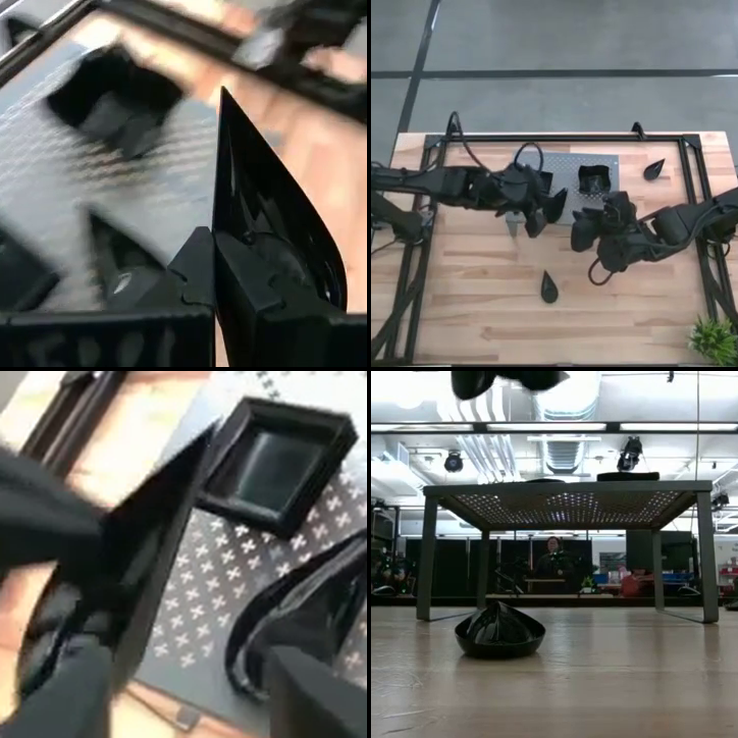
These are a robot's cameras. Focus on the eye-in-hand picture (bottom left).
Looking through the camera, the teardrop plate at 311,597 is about 27 centimeters away.
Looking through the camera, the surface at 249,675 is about 27 centimeters away.
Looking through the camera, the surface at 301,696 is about 9 centimeters away.
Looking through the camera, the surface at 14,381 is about 269 centimeters away.
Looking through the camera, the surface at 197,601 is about 31 centimeters away.
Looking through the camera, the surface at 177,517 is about 16 centimeters away.
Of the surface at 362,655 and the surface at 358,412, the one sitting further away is the surface at 358,412.
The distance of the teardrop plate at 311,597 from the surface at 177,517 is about 12 centimeters.
